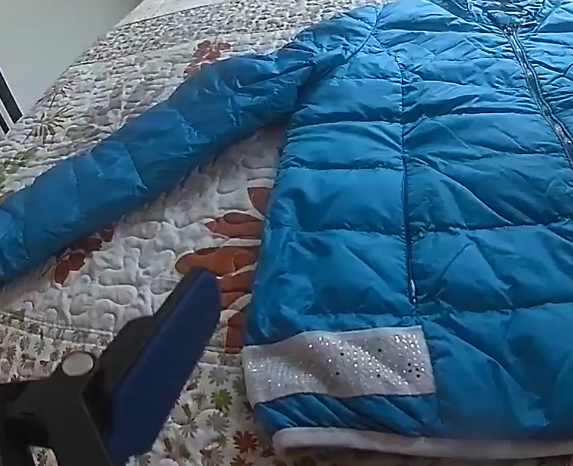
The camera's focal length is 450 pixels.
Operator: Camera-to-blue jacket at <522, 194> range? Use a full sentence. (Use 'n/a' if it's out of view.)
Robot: In camera coordinates, the blue jacket at <522, 194> has a depth of 10in.
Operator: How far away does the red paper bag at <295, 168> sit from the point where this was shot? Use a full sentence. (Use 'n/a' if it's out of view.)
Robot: n/a
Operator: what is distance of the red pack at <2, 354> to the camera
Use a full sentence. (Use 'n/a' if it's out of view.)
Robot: n/a
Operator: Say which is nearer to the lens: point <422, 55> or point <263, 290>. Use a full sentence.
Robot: Measured from the camera, the closer of point <422, 55> and point <263, 290> is point <263, 290>.
